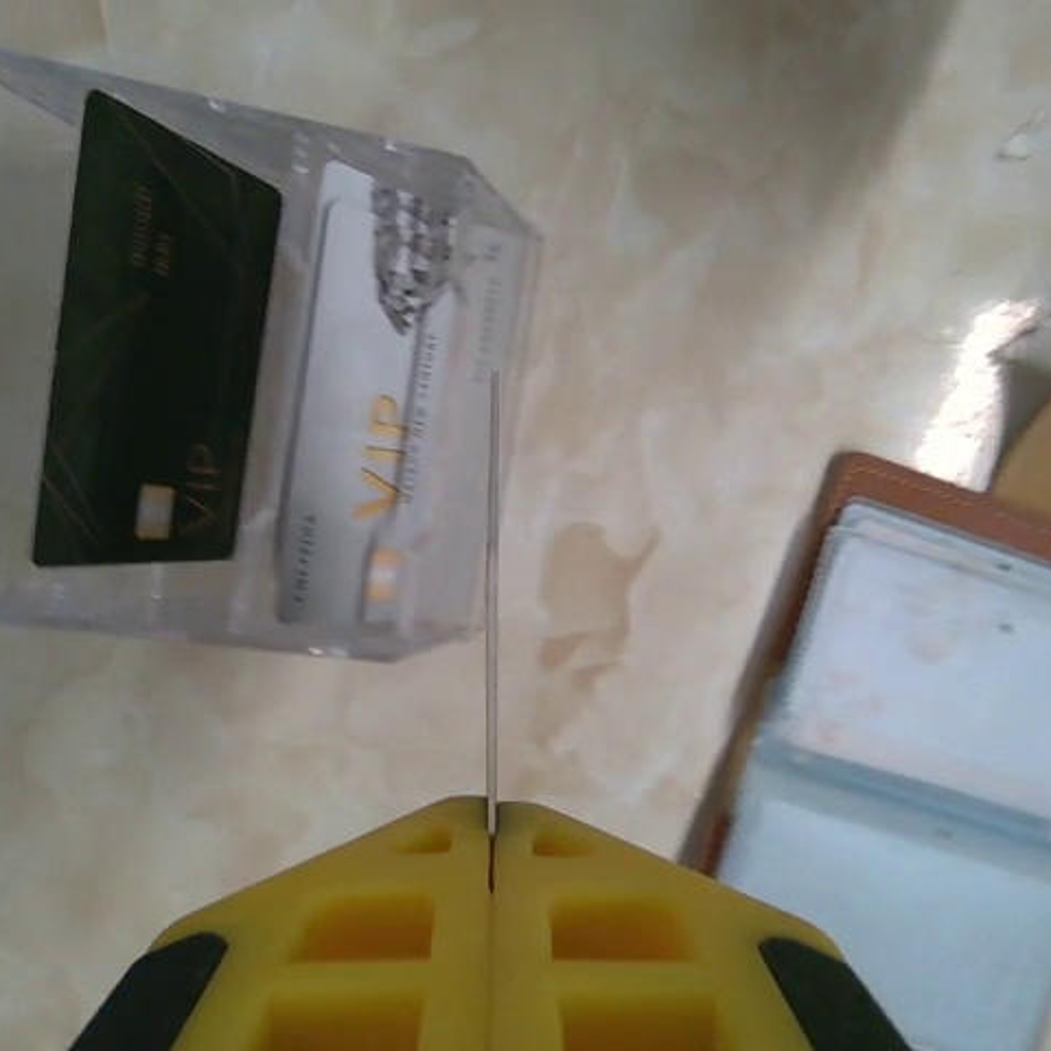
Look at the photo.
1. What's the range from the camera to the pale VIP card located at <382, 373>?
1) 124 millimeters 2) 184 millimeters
2
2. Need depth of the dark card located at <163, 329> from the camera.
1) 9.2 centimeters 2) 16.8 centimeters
2
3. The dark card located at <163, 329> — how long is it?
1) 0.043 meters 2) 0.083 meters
2
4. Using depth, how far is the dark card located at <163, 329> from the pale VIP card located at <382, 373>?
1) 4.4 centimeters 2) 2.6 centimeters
1
